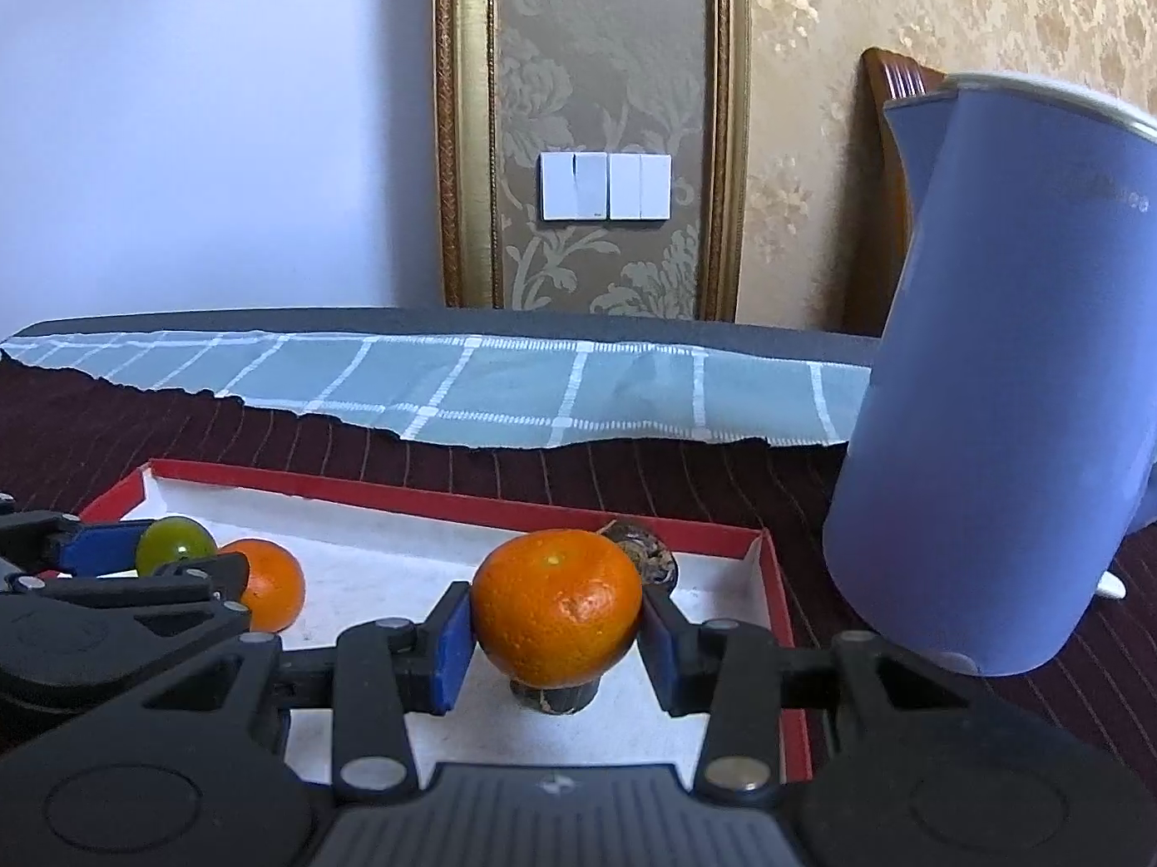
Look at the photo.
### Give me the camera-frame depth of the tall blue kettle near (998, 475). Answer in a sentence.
From where the picture was taken, the tall blue kettle near (998, 475) is about 18.4 cm away.

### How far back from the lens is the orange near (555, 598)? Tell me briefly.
The orange near (555, 598) sits 12.6 cm from the camera.

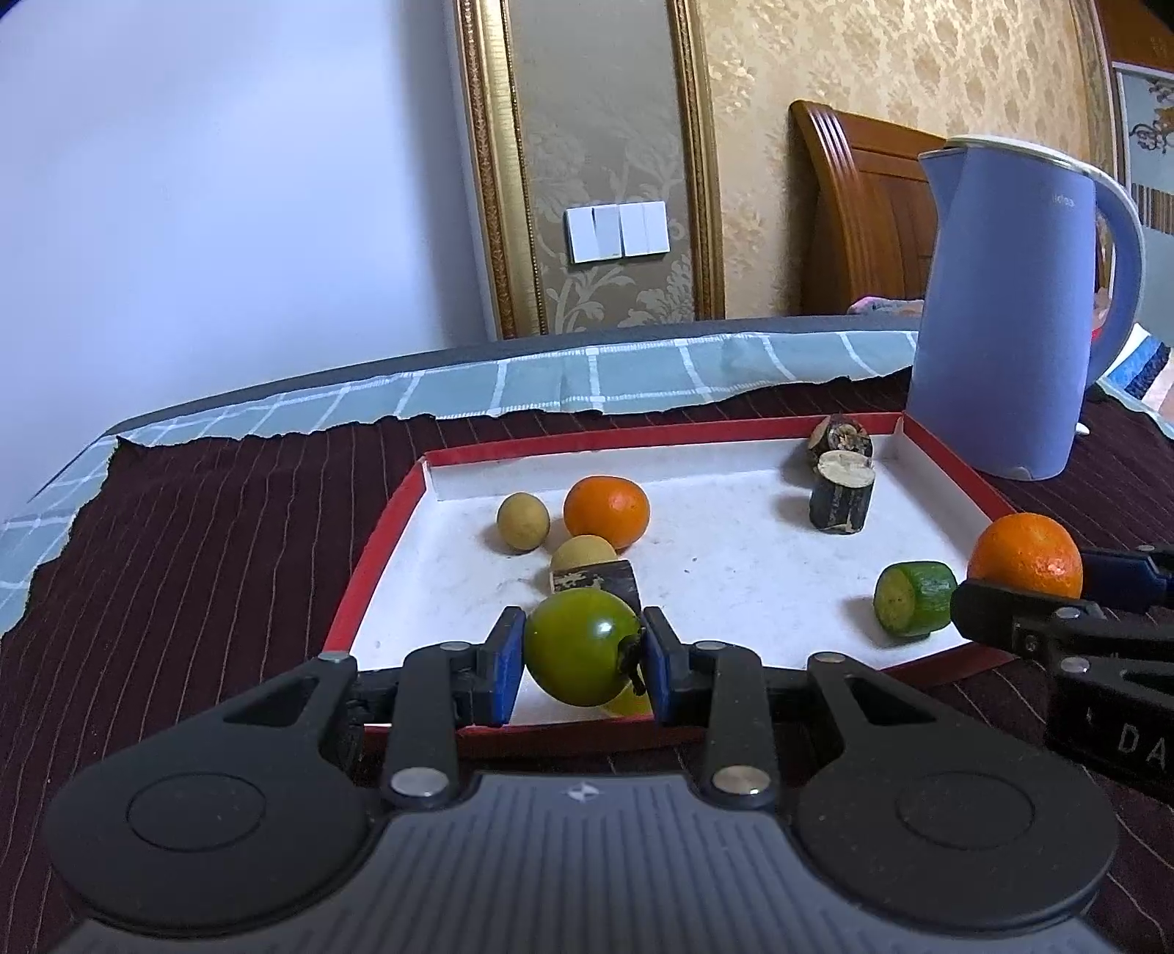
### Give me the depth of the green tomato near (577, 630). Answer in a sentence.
From where the picture was taken, the green tomato near (577, 630) is about 13.7 cm away.

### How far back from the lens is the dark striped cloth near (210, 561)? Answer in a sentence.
The dark striped cloth near (210, 561) sits 30.8 cm from the camera.

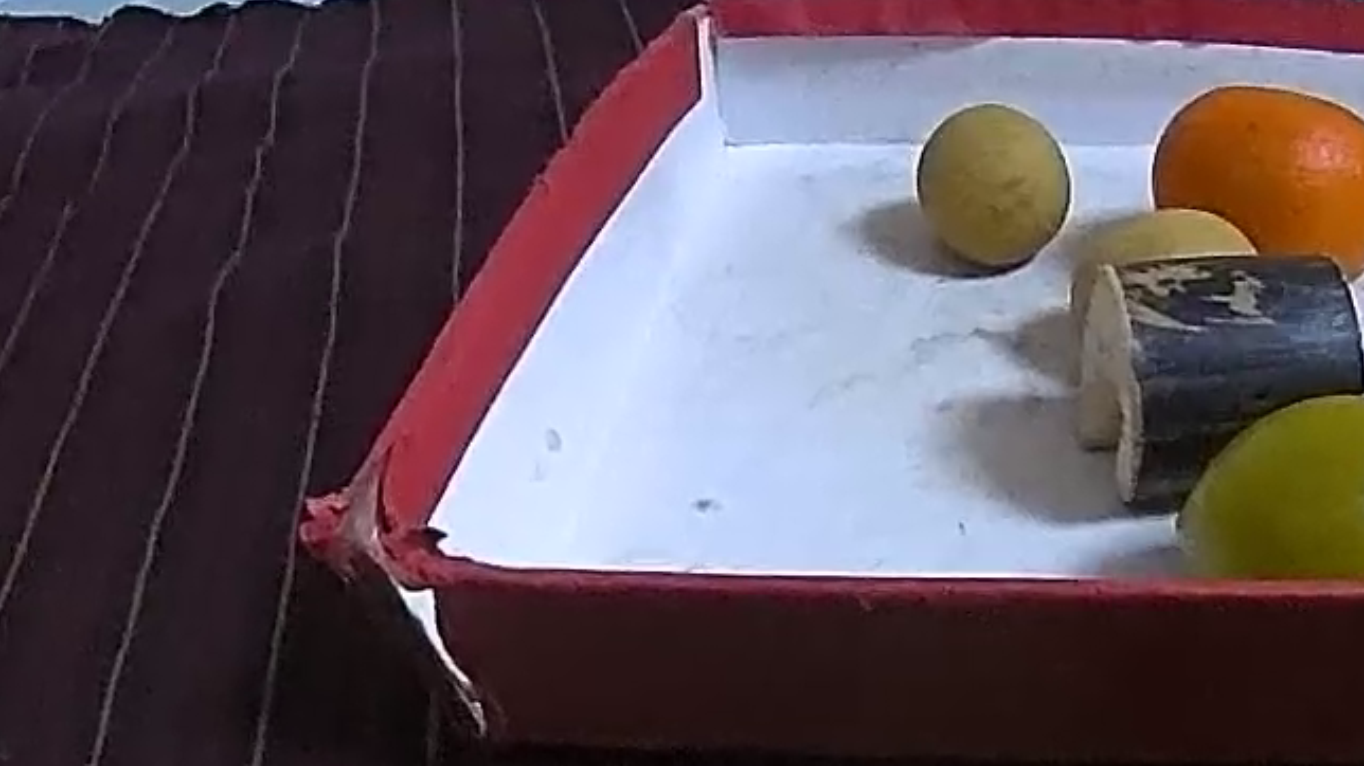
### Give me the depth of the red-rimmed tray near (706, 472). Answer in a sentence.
From where the picture was taken, the red-rimmed tray near (706, 472) is about 24.0 cm away.

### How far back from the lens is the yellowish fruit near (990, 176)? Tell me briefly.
The yellowish fruit near (990, 176) sits 27.4 cm from the camera.

